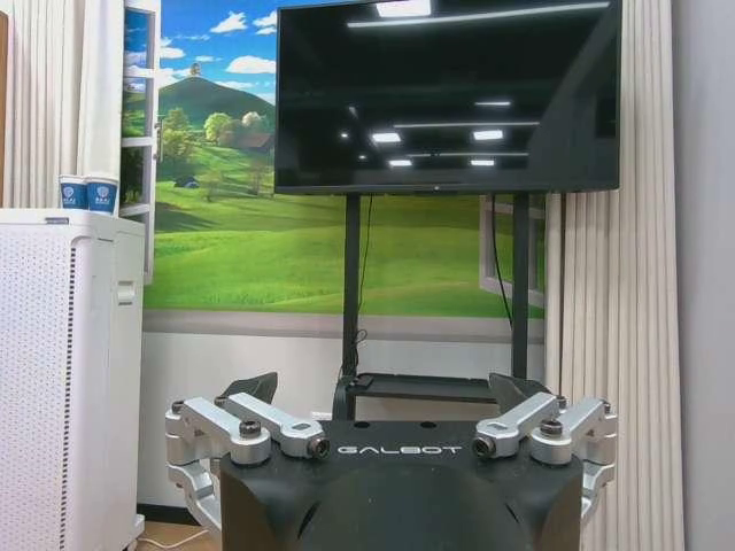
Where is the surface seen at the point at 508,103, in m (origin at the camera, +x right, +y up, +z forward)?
(0.404, 0.484, 1.235)

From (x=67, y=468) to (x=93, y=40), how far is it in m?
1.38

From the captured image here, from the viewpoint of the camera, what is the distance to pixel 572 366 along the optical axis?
1308mm

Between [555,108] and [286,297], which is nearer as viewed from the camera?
[555,108]

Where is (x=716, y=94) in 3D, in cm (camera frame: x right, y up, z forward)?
(93.1, 48.6, 117.4)

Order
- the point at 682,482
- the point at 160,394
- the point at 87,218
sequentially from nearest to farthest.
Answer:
1. the point at 87,218
2. the point at 682,482
3. the point at 160,394

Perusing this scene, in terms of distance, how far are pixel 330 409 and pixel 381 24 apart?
1222 mm

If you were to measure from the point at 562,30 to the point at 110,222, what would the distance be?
1354mm

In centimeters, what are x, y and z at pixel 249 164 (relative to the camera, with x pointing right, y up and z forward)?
(-39.8, 40.7, 159.6)

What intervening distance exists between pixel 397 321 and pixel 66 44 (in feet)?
4.90

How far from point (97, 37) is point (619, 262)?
186.1 cm

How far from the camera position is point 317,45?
131.5 centimetres

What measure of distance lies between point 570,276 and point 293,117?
0.94 m

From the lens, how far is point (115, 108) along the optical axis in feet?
5.20

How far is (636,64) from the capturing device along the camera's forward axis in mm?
1315

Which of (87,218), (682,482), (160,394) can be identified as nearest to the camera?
(87,218)

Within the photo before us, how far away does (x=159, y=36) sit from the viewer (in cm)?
164.9

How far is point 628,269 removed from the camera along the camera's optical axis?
4.246 feet

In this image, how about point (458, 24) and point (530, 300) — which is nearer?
point (458, 24)

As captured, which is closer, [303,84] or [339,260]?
[303,84]

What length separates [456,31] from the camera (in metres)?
1.26

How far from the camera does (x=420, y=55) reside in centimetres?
127.1

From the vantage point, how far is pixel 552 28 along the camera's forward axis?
1217 mm
